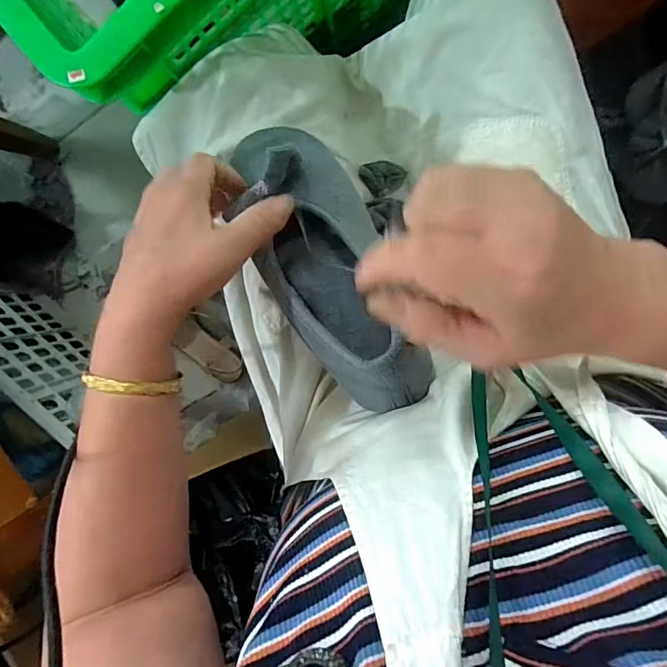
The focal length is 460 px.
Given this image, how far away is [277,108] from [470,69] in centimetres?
16.3

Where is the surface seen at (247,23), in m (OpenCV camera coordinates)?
(-0.077, -0.278, 0.412)

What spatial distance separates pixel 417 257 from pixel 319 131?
11.37 inches

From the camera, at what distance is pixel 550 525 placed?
0.190 metres

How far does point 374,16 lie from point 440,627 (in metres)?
0.615

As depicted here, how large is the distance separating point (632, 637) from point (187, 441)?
62.2cm

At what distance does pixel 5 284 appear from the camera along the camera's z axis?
33.17 inches

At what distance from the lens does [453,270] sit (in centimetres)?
17.9

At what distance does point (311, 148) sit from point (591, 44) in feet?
1.673

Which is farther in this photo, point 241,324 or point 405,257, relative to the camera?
point 241,324

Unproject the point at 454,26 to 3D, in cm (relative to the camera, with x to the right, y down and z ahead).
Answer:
(9.8, -24.9, 37.4)

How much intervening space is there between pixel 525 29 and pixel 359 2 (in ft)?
0.726

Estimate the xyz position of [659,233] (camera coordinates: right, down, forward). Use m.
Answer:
(0.459, -0.141, 0.649)

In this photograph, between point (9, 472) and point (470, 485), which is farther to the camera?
point (9, 472)

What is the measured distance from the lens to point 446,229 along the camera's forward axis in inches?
7.11

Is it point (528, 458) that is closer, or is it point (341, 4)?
point (528, 458)

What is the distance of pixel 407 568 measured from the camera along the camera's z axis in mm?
188

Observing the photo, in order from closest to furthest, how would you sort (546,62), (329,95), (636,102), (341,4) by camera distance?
(546,62) < (329,95) < (341,4) < (636,102)

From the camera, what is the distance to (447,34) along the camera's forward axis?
14.91 inches

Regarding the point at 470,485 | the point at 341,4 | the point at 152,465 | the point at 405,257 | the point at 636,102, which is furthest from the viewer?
the point at 636,102

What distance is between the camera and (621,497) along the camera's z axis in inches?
7.24

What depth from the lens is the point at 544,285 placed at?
17.6 centimetres

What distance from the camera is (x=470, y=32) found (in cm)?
36.9
